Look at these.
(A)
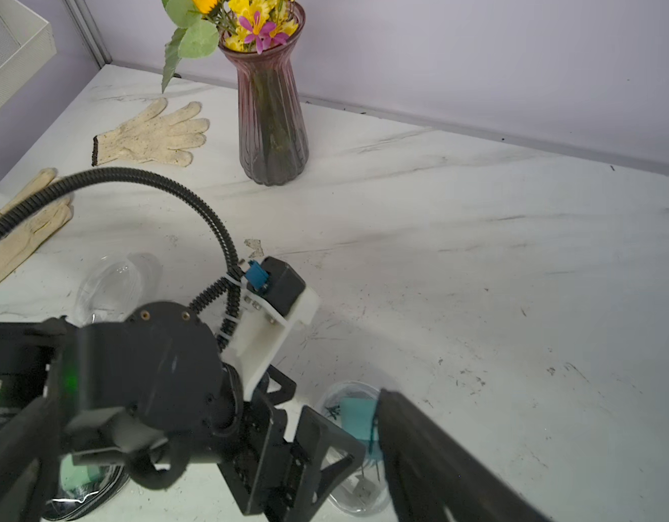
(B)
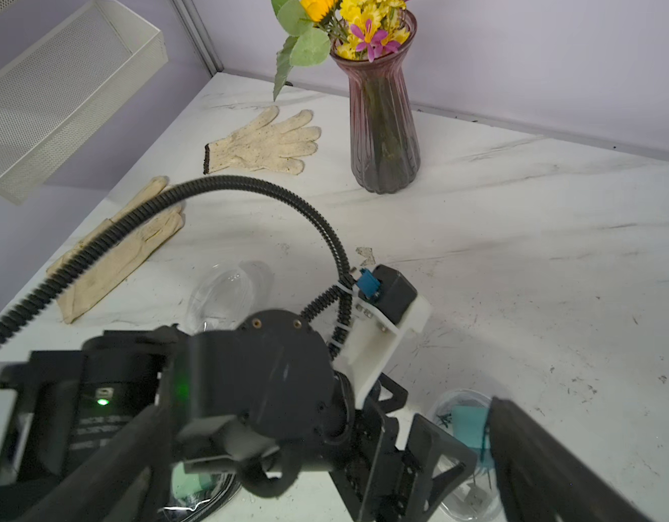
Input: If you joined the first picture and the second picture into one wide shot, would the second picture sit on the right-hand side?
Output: no
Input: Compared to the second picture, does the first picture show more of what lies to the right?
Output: yes
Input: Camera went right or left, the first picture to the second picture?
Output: left
